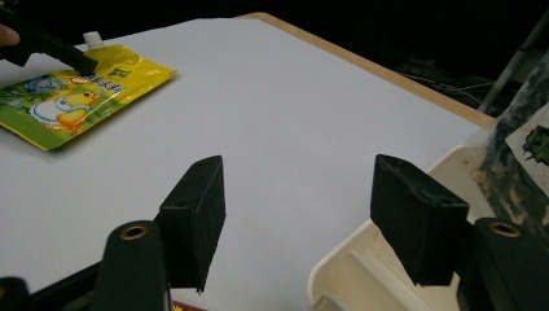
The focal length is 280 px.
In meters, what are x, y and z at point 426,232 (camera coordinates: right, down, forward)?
(0.038, 0.019, 0.070)

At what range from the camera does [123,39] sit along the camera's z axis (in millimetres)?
505

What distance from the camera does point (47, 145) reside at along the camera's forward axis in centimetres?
29.2

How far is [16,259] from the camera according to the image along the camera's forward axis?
21.7cm

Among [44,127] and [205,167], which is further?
[44,127]

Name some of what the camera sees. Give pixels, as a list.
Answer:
- cream tray (363, 258)

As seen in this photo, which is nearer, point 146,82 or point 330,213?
point 330,213

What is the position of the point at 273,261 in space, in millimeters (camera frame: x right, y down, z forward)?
(0, 85, 227)

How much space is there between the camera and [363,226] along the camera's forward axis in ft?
0.63

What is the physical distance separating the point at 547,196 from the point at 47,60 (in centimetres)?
60.8

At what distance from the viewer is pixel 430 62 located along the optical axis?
6.519ft

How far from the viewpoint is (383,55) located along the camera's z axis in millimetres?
1692

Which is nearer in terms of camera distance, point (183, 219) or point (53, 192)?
point (183, 219)

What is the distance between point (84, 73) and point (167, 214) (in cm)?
42.5

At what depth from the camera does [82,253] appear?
0.22 meters

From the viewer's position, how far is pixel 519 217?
0.617 ft

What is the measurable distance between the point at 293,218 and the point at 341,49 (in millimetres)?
417

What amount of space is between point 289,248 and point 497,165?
0.571 ft
